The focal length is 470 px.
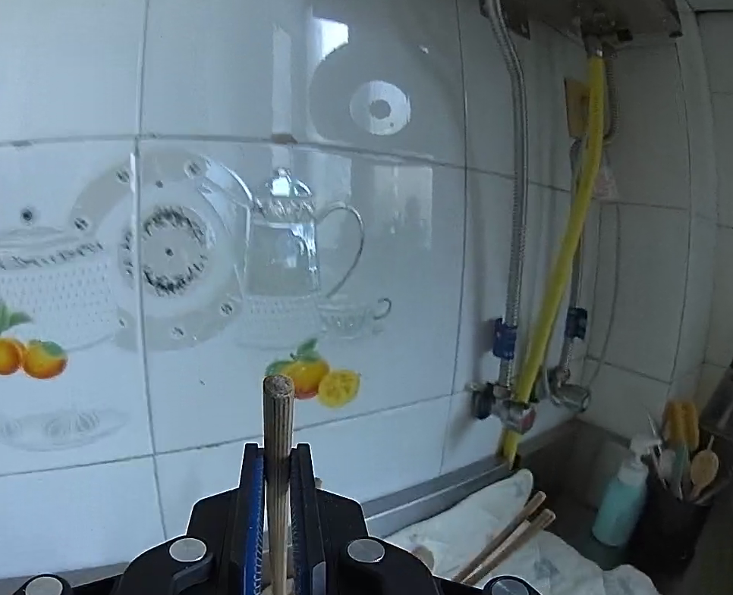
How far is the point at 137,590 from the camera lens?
5.7 cm

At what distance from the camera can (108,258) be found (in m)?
0.30

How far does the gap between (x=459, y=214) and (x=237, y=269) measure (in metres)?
0.25

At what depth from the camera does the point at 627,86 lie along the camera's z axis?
23.52 inches

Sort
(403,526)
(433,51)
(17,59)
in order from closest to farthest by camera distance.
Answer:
(17,59) < (433,51) < (403,526)

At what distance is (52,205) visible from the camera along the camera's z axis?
26.6 centimetres

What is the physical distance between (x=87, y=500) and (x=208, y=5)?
1.370 feet

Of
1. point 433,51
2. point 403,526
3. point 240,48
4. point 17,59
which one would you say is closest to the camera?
point 17,59

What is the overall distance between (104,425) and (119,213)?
0.16 metres

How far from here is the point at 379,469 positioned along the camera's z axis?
1.580ft

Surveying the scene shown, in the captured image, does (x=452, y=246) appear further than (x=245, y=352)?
Yes

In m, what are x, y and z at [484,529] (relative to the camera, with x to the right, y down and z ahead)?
(0.170, 0.303, 0.560)

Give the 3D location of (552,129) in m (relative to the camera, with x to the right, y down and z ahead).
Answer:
(0.262, -0.229, 0.579)

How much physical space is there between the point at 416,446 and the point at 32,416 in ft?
1.29

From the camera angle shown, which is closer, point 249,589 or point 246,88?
point 249,589

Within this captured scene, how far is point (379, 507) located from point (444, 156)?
1.244 ft

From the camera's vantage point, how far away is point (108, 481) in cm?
31.3

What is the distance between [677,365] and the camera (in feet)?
1.91

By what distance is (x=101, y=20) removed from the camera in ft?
0.86

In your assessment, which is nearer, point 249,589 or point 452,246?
point 249,589

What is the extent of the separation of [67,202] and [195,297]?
0.401 ft

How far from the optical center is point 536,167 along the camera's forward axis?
564 millimetres

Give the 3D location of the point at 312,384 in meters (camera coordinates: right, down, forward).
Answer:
(-0.048, 0.078, 0.413)
